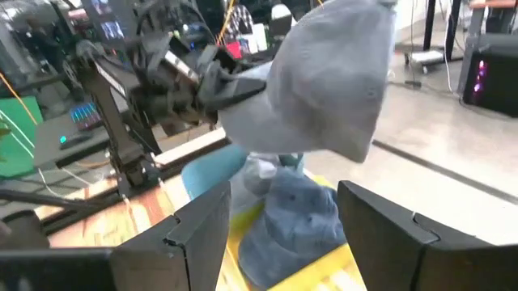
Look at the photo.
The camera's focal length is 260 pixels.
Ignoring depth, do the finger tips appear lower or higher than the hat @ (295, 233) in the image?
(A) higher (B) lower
(A)
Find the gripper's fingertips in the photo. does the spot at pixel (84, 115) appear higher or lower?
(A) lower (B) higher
(B)
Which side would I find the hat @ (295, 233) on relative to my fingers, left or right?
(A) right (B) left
(A)
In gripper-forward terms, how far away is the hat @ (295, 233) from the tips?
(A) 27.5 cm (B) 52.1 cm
(A)
